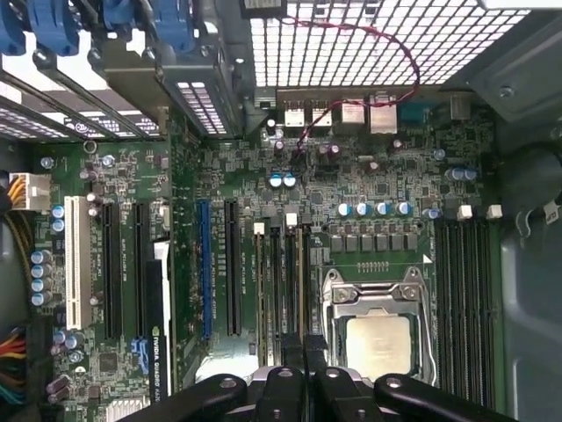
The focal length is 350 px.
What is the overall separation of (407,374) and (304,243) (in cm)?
11.2

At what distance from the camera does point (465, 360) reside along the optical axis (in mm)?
238

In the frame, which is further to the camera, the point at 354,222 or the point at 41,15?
the point at 354,222

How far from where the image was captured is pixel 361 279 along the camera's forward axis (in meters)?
0.239

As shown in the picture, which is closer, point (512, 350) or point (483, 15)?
point (483, 15)

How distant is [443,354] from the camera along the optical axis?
237mm

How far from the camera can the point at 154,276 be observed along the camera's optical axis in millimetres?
167

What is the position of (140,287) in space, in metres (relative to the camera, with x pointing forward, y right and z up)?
(0.234, -0.094, -0.048)

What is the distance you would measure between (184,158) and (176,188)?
0.079 ft

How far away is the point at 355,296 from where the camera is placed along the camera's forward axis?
0.234 m

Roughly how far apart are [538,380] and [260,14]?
0.844 feet

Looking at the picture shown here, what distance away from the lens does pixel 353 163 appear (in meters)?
0.241

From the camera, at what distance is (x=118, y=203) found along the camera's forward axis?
9.30 inches

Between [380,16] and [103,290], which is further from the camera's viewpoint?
[103,290]

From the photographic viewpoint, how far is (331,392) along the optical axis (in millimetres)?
102

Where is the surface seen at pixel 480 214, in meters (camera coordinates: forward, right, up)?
(0.225, 0.131, 0.001)

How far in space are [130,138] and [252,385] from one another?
186 millimetres
